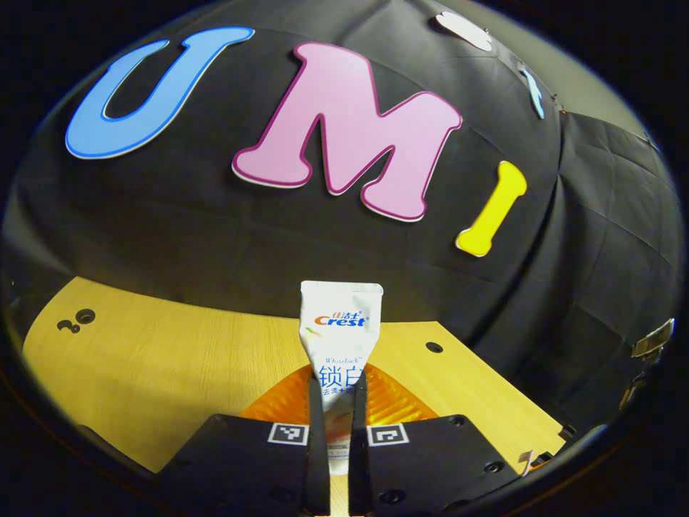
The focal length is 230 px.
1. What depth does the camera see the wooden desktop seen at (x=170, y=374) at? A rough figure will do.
~0.22 meters
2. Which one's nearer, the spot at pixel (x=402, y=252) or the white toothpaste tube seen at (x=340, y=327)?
the white toothpaste tube seen at (x=340, y=327)
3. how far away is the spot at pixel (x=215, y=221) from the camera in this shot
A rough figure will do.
~0.32 meters
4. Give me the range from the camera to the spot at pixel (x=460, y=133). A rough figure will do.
~0.34 meters
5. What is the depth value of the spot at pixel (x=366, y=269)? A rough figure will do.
~0.47 meters
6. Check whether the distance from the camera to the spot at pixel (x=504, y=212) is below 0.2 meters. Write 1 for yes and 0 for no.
0
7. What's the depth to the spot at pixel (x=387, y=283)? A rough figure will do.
~0.51 meters
